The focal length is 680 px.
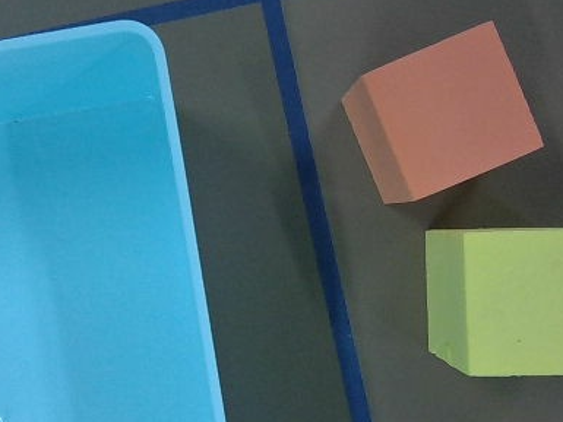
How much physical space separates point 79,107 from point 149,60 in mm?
81

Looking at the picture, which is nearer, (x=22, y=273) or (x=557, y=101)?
(x=22, y=273)

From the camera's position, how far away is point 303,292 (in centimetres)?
36.3

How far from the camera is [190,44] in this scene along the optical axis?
0.358 metres

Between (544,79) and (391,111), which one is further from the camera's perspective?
(544,79)

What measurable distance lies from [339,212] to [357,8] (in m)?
0.109

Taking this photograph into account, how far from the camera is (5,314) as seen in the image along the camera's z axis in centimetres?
34.9

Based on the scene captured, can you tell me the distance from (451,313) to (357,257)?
0.058 m

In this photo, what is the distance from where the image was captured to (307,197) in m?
0.363

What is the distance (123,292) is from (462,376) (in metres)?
0.185

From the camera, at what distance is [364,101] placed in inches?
12.71

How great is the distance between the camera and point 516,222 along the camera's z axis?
37.1 centimetres

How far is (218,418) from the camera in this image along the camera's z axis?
0.864ft

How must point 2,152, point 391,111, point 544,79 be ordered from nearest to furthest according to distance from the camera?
point 391,111 → point 2,152 → point 544,79

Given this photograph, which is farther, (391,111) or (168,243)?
(168,243)

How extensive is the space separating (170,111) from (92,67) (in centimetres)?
5.6

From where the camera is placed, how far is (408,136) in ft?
1.017

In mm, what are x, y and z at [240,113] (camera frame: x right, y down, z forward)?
(-22, -52, 360)

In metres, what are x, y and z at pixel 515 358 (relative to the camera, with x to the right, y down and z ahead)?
(0.103, 0.066, 0.311)

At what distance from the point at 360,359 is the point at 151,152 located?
15.7 cm

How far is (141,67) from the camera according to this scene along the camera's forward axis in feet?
0.989

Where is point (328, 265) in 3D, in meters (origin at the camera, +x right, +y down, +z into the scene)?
(0.025, 0.029, 0.364)

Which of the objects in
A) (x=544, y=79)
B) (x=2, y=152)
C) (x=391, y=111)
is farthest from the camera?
(x=544, y=79)
